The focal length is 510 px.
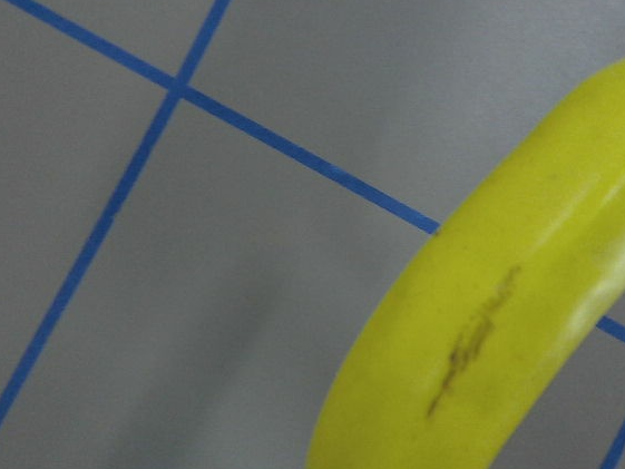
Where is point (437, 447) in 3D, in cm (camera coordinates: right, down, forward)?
(2.5, 4.3, 10.4)

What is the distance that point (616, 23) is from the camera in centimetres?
35.8

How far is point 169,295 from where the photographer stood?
1.210 ft

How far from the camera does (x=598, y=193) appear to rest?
99 millimetres

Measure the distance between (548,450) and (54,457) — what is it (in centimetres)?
35.2

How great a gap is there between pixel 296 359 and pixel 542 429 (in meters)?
0.18

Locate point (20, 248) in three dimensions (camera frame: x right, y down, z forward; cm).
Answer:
(-20.6, 1.0, 37.0)

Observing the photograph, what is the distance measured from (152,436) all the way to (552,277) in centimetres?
34.4

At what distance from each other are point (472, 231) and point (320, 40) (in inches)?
11.41

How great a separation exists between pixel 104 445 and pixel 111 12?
12.08 inches

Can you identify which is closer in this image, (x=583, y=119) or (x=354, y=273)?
(x=583, y=119)

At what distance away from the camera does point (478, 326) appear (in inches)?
3.97

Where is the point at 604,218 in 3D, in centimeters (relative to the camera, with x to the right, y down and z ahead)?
(5.7, -0.3, 9.8)

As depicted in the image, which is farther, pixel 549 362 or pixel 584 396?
pixel 584 396

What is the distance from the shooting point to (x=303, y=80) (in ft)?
1.19

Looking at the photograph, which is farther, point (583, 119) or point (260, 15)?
point (260, 15)

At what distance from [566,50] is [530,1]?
0.142 ft

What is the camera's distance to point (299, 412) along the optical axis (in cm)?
36.9

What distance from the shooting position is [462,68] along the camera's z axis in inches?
14.21

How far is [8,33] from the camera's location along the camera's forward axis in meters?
0.37

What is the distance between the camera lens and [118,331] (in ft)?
1.21
